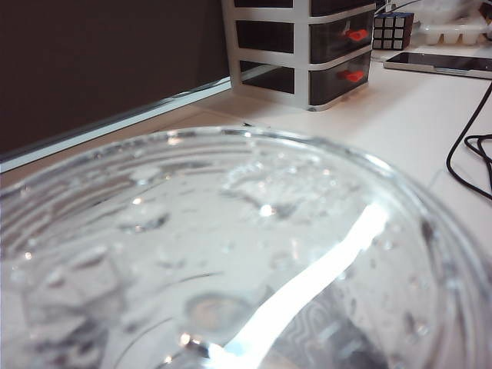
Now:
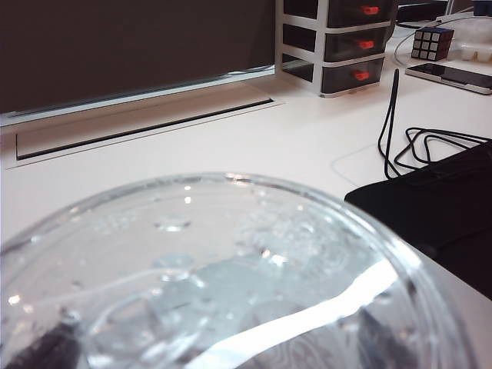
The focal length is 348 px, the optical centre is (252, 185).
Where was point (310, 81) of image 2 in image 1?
[291, 92]
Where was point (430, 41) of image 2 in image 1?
[394, 27]
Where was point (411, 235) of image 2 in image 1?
out of view
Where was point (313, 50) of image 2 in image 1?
[290, 50]
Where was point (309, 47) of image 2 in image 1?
[283, 47]
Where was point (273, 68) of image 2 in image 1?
[225, 81]
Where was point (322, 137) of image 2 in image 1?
[360, 173]
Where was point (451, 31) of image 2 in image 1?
[412, 15]
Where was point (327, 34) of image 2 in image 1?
[312, 26]
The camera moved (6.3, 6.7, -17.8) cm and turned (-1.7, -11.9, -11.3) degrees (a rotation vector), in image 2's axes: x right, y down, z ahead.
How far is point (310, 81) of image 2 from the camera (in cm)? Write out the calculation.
Same point in image 1: (291, 92)
Lens distortion: small
Corrected for the turn = (291, 92) rotated by (1.7, 11.9, 11.3) degrees = (387, 93)
Parallax in x = 387 - 310 = 77 px
Pixels from centre = 387 - 252 = 135 px
Depth = (focal length * move right - pixels from centre * move ahead) / parallax = (348 * 6.3 - 135 * (-17.8)) / 77 = (2192.4 - (-2403)) / 77 = 4595.4 / 77 = 59.7 cm
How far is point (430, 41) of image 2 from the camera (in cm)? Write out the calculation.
Same point in image 1: (394, 27)
Lens distortion: small
Corrected for the turn = (394, 27) rotated by (1.7, 11.9, 11.3) degrees = (525, 36)
Parallax in x = 525 - 430 = 95 px
Pixels from centre = 525 - 252 = 273 px
Depth = (focal length * move right - pixels from centre * move ahead) / parallax = (348 * 6.3 - 273 * (-17.8)) / 95 = (2192.4 - (-4859.4)) / 95 = 7051.8 / 95 = 74.2 cm
